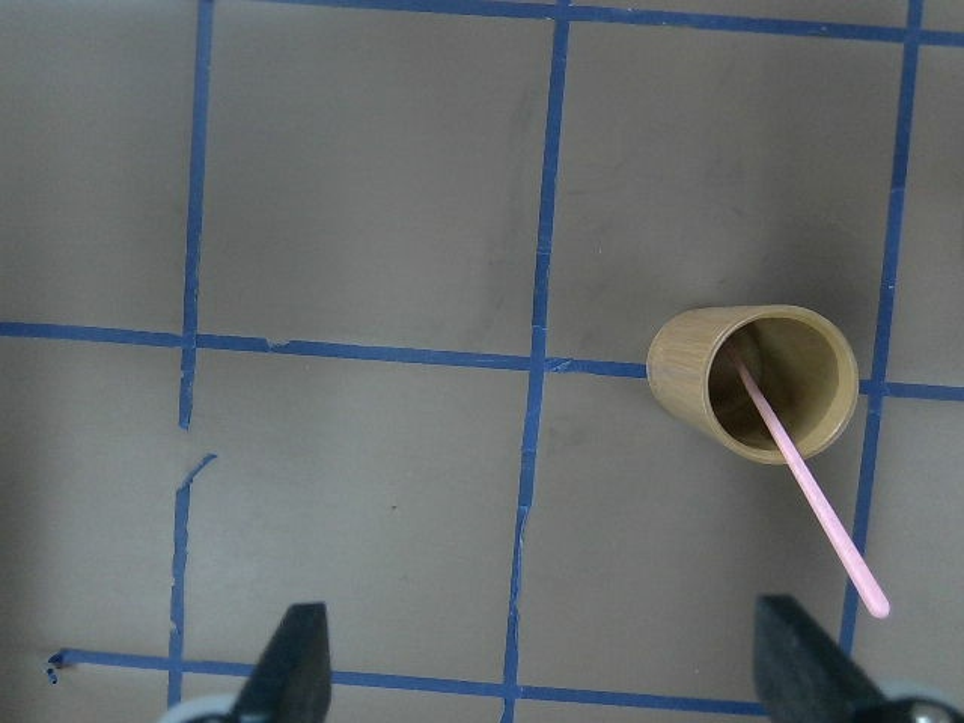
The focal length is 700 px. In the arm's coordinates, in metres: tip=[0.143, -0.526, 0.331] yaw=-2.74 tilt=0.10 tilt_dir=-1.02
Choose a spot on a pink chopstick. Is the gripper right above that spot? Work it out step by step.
Pink chopstick: at (865, 583)
Going straight down, the gripper lands at: (511, 438)
Error right in the picture ≈ 0.144 m
Error up in the picture ≈ -0.039 m
Picture right, in the arm's axes = (cos(yaw), sin(yaw)) = (cos(-2.74), sin(-2.74)) = (-0.920, -0.391)
Picture up, in the arm's axes = (-sin(yaw), cos(yaw)) = (0.391, -0.920)
Move = error right * picture right + error up * picture up = 0.144 * (-0.920, -0.391) + (-0.039) * (0.391, -0.920) = (-0.148, -0.020) m
Target = tip + move = (0.143, -0.526) + (-0.148, -0.020) = (-0.005, -0.546) m
Length of the move = sqrt((-0.148)^2 + (-0.020)^2) = 0.149 m
Lined up (within 0.02 m)? 0.149 >= 0.02, so no
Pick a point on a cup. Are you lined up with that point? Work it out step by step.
Cup: at (799, 354)
Going straight down, the gripper lands at: (511, 438)
Error right in the picture ≈ 0.169 m
Error up in the picture ≈ 0.055 m
Picture right, in the arm's axes = (cos(yaw), sin(yaw)) = (cos(-2.74), sin(-2.74)) = (-0.920, -0.391)
Picture up, in the arm's axes = (-sin(yaw), cos(yaw)) = (0.391, -0.920)
Move = error right * picture right + error up * picture up = 0.169 * (-0.920, -0.391) + 0.055 * (0.391, -0.920) = (-0.134, -0.117) m
Target = tip + move = (0.143, -0.526) + (-0.134, -0.117) = (0.009, -0.643) m
Length of the move = sqrt((-0.134)^2 + (-0.117)^2) = 0.178 m
Lined up (within 0.02 m)? 0.178 >= 0.02, so no
